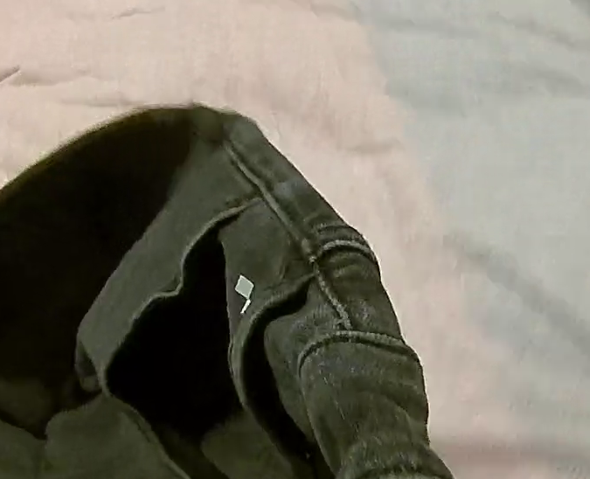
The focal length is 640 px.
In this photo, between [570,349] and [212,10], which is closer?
[570,349]

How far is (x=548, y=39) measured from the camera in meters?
0.545

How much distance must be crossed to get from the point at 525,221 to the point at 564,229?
0.027 m

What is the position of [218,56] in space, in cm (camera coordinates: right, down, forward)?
(-7.8, -18.1, 62.7)

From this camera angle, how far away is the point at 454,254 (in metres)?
0.424

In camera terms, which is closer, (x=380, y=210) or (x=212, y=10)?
(x=380, y=210)

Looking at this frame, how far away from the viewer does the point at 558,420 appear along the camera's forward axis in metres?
0.341

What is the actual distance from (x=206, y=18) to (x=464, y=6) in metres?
0.269

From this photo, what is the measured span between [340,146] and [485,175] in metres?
0.122

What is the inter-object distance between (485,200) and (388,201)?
70mm

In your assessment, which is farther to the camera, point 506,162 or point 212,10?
point 212,10

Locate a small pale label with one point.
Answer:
[245,292]

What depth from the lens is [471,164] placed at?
47.5cm

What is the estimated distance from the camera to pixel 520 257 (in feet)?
1.343

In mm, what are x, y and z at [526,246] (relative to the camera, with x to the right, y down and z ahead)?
(153, 3, 414)

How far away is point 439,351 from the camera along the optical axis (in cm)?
38.6

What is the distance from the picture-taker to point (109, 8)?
73.0 cm

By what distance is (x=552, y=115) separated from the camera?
492 mm
